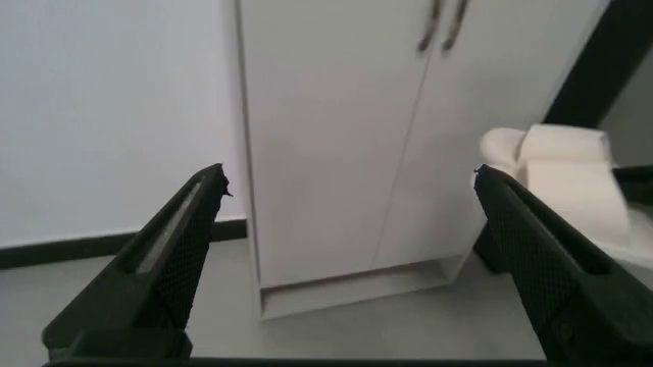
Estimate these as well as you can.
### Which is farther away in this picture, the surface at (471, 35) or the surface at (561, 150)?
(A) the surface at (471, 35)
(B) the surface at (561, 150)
A

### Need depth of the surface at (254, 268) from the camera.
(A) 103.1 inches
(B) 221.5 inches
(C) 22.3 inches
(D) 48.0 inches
C

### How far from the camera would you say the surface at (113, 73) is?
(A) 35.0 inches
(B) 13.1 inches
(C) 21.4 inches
C

